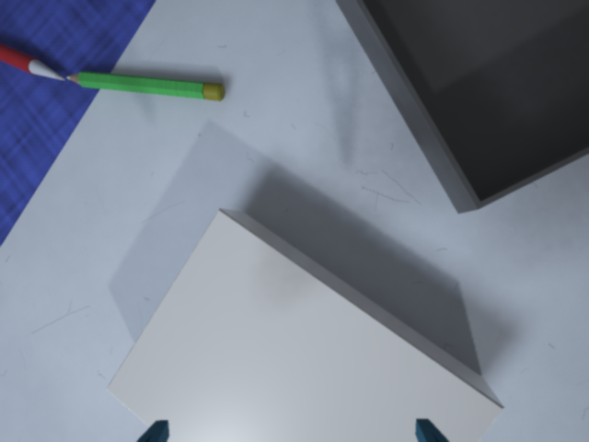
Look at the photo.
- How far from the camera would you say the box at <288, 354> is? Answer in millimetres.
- 164 millimetres
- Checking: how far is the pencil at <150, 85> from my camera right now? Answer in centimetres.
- 20.7 centimetres
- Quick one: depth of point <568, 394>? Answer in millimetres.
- 171 millimetres
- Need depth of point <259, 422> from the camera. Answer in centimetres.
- 16.6 centimetres
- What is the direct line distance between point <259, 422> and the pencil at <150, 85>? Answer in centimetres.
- 17.3 centimetres
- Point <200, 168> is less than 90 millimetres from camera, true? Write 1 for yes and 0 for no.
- 0
